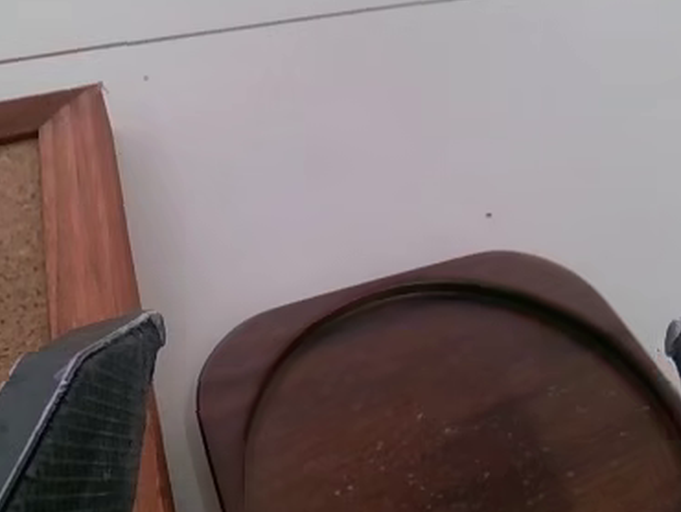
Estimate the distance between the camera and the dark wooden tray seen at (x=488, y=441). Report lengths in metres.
0.140 metres

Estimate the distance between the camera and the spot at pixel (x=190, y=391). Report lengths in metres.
0.151 metres

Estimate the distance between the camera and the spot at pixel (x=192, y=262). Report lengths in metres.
0.176 metres

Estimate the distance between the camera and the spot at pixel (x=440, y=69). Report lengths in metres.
0.240 metres

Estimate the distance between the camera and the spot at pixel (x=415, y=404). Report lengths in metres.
0.144 metres

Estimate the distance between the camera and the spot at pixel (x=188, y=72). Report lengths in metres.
0.232 metres

